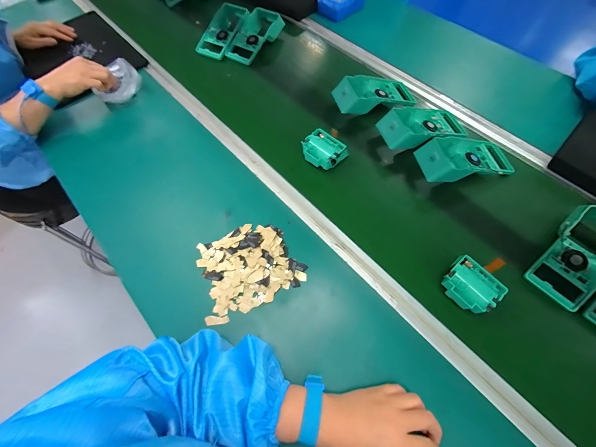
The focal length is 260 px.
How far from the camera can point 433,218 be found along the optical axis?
514mm

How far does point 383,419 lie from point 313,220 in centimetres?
30.4

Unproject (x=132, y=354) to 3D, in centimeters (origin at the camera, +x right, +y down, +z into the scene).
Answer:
(-19.1, 15.2, 30.7)

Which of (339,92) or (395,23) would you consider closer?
(339,92)

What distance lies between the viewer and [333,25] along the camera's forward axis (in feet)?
3.471

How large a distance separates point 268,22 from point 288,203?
592 mm

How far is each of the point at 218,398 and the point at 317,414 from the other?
12.0 cm

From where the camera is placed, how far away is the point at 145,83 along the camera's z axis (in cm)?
63.3

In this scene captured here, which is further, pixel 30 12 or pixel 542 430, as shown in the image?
pixel 30 12

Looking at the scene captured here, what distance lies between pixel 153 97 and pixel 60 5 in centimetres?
65.6

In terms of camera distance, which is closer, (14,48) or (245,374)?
(245,374)

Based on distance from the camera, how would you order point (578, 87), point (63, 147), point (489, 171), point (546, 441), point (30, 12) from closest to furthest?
point (546, 441)
point (489, 171)
point (63, 147)
point (578, 87)
point (30, 12)

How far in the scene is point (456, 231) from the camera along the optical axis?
1.592ft

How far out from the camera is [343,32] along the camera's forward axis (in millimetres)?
1083

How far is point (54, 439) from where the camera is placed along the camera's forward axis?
0.619 feet

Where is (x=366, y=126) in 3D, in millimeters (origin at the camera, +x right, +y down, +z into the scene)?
(156, -219, 599)

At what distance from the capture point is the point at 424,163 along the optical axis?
509 millimetres

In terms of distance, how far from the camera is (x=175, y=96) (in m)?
0.629

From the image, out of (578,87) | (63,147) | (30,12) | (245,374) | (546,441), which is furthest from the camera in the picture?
(30,12)

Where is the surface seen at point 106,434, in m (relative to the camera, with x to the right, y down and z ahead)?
(-0.156, 0.172, 0.217)

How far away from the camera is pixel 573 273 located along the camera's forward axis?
42.7 cm

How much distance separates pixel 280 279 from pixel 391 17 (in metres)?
1.138

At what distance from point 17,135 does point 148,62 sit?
13.79 inches
